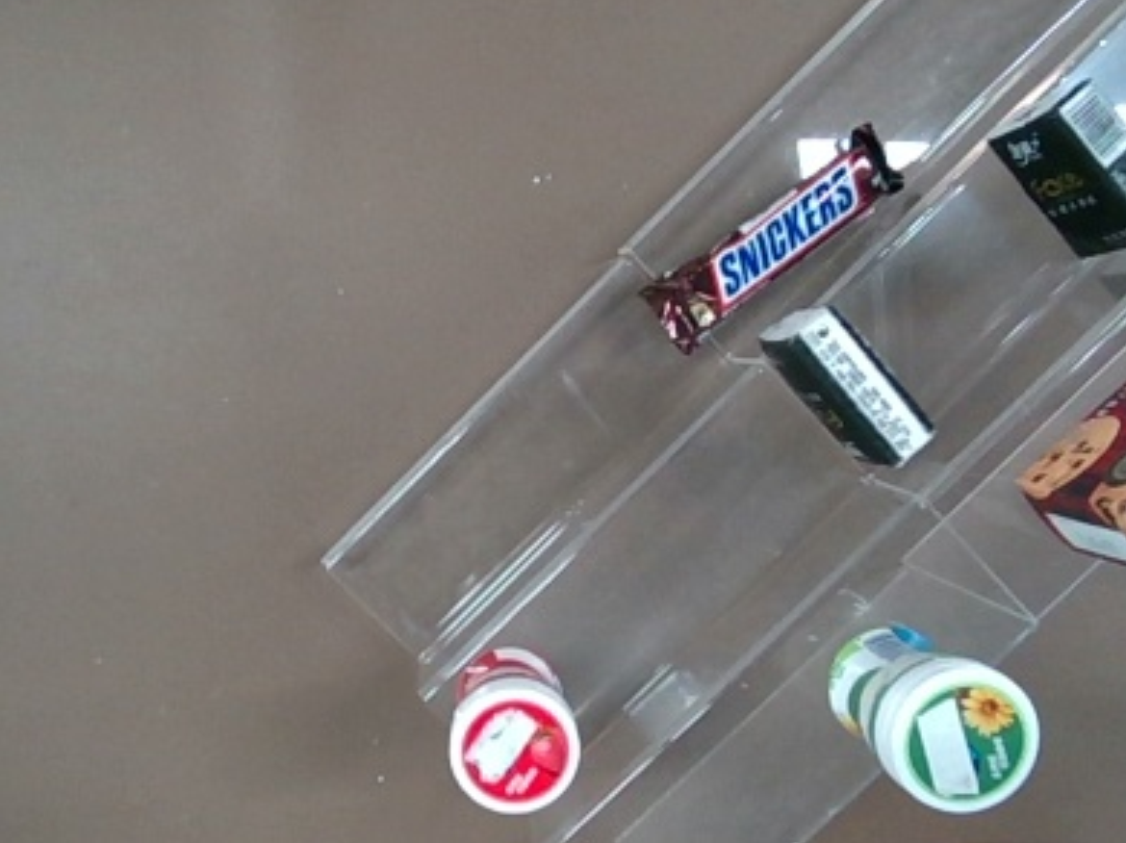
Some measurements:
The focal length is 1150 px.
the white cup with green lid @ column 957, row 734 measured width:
46 millimetres.
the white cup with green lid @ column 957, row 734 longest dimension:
82 millimetres.
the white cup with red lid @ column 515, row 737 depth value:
432 millimetres.
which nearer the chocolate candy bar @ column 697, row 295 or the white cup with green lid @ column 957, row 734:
The white cup with green lid.
